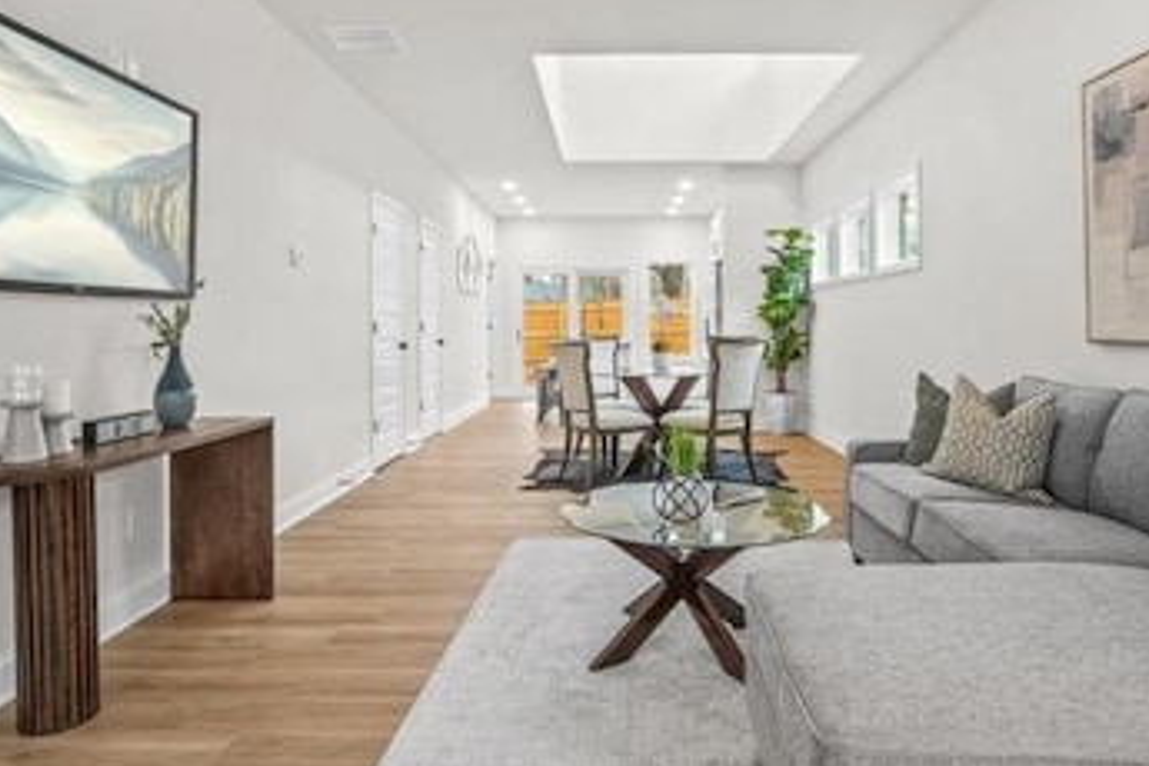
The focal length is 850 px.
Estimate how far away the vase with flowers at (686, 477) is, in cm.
273.6
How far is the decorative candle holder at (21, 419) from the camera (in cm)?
231.2
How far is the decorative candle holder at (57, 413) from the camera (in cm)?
242.0
